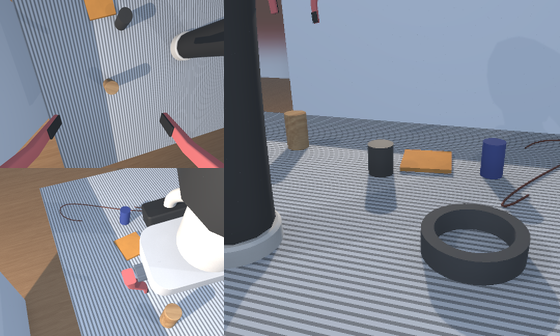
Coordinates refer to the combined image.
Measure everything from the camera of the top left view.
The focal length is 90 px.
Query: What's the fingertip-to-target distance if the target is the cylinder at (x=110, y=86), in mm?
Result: 144 millimetres from the fingertips.
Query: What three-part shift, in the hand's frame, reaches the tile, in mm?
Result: It needs 26 millimetres to the left, 153 millimetres up and 233 millimetres forward.
